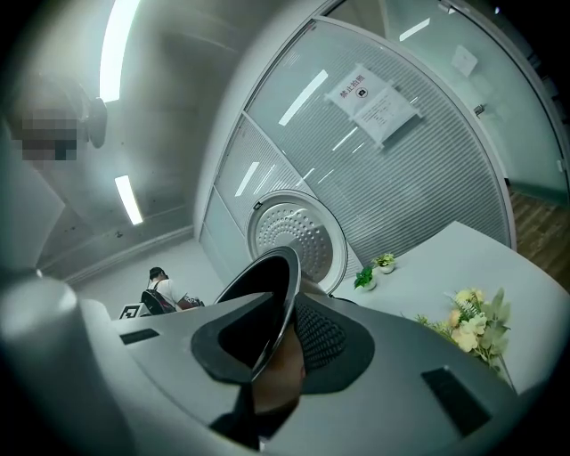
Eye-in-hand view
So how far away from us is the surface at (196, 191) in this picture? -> about 222.7 centimeters
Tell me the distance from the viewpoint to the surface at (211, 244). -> about 261.8 centimeters
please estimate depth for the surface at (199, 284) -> about 278.6 centimeters
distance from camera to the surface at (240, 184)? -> about 142.7 centimeters
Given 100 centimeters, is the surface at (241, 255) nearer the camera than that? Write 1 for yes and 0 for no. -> 0
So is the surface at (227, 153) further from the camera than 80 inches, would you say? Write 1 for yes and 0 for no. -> 0
